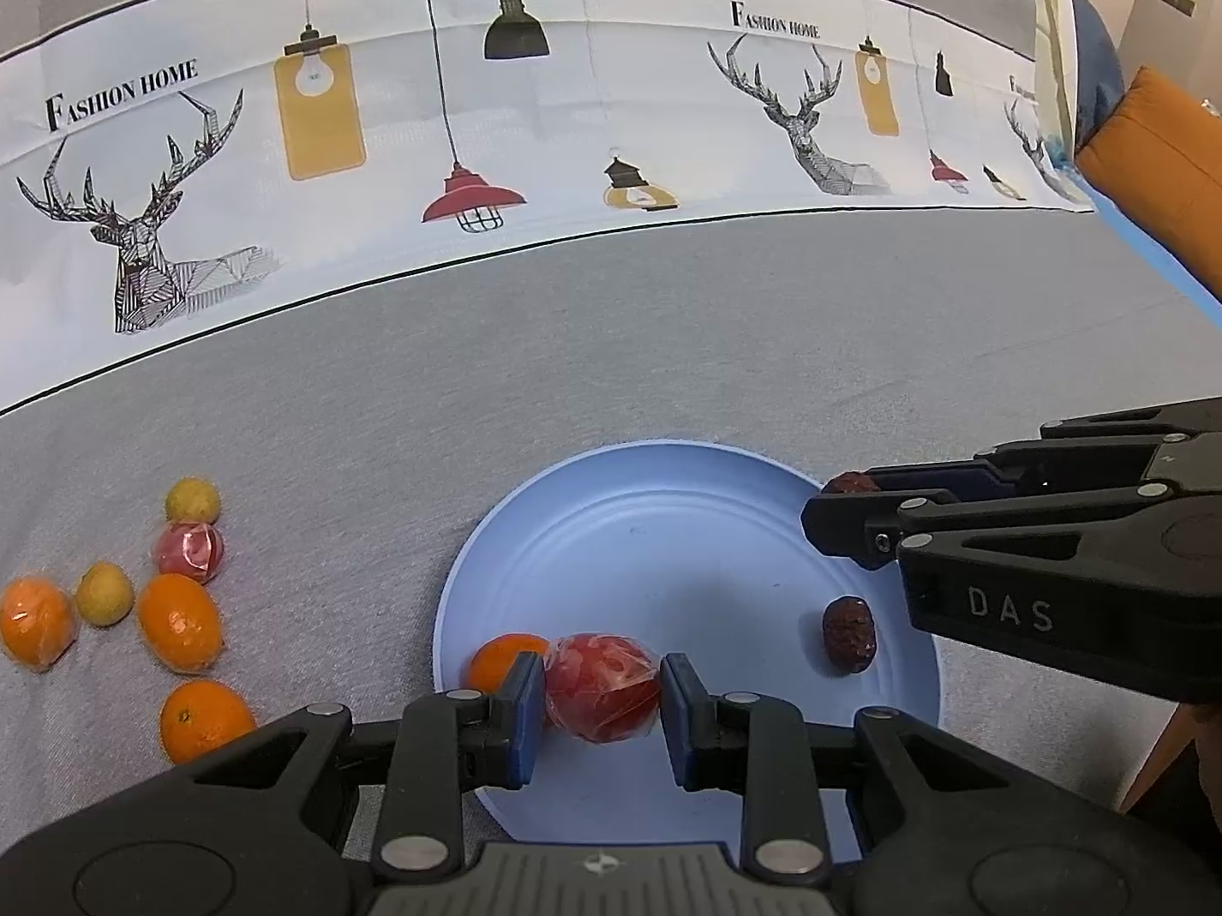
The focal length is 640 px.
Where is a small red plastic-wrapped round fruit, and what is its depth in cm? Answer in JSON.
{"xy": [598, 677], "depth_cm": 15.2}
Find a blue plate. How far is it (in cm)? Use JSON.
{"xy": [674, 546], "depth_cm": 27.8}
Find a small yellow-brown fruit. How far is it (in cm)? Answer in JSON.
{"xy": [103, 596], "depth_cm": 20.8}
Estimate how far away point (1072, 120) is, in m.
0.84
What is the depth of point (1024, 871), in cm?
4.8
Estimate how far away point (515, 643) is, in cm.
21.7
